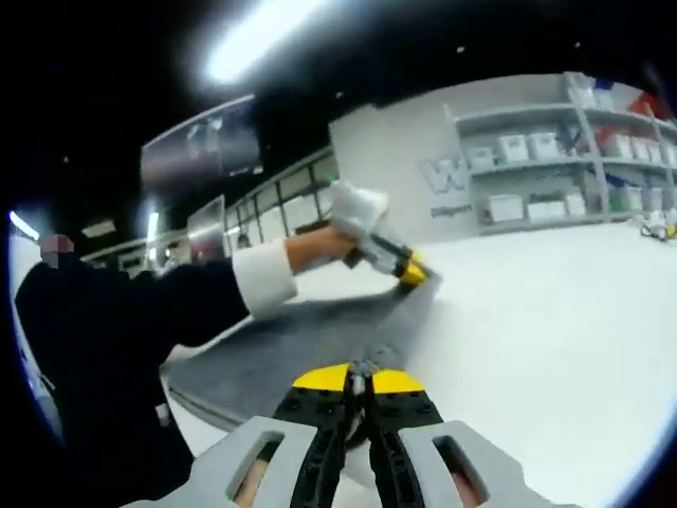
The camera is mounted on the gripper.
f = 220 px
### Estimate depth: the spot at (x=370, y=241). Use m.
0.354 meters

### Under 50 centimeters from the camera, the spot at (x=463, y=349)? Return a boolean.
True

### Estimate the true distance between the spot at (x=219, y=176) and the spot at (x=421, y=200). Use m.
2.514 meters

